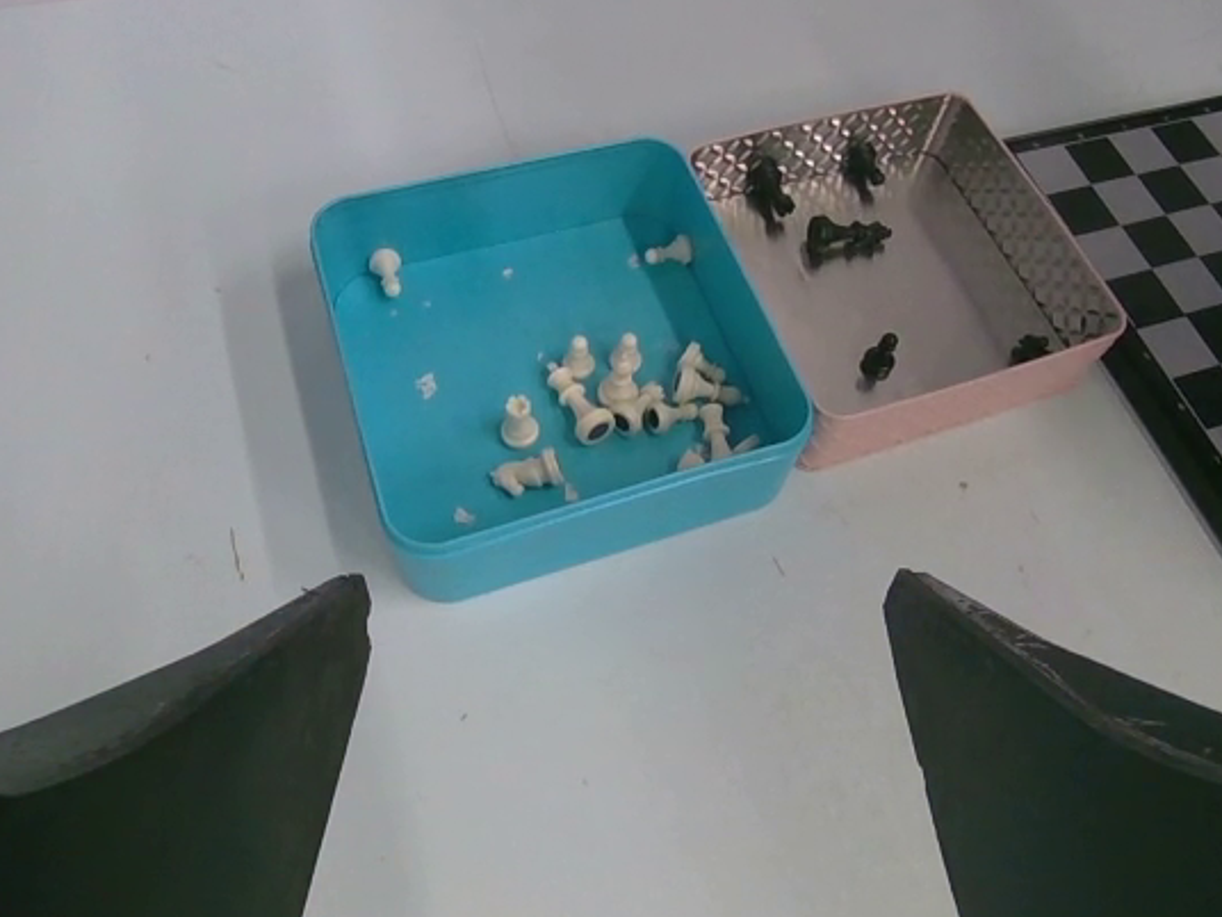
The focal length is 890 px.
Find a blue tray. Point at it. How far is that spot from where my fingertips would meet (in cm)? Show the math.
Where the fingertips would meet: pixel (628, 585), depth ~ 14.9 cm
Blue tray: pixel (518, 254), depth ~ 46.8 cm
Ahead = object depth - fingertip depth = 46.8 - 14.9 = 31.9 cm
Right of the fingertips ~ -6.2 cm
Down from the fingertips ~ -13.6 cm
Total distance = sqrt(ahead**2 + right**2 + down**2) = sqrt(31.9**2 + (-6.2)**2 + (-13.6)**2) = 35.2 cm
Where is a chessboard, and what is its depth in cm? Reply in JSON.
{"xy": [1211, 208], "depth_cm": 50.9}
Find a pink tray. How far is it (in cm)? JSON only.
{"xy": [979, 272], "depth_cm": 48.8}
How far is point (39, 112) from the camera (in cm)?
48.9
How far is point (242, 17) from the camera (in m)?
0.54
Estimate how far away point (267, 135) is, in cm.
49.6
